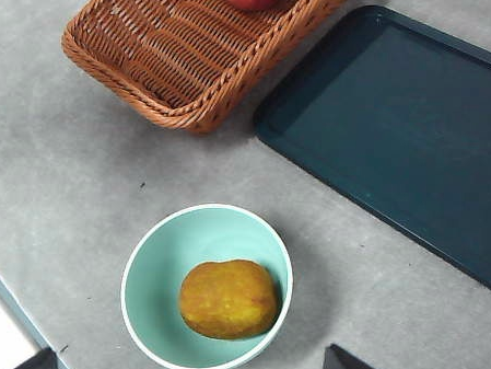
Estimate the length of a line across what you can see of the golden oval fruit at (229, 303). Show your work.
True size ≈ 5.5 cm
Opposite edges: (229, 261), (229, 339)
Size in pixels = 339 - 261 = 78 px
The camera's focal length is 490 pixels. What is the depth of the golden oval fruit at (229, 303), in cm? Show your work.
Depth = focal length * true size / size in pixels = 490 * 5.5 / 78 = 34.6 cm
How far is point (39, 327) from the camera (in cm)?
42.0
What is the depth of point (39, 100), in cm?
53.4
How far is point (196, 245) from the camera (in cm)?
38.1
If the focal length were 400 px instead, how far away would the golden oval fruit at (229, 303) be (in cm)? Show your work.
Depth = focal length * true size / size in pixels = 400 * 5.5 / 78 = 28.2 cm
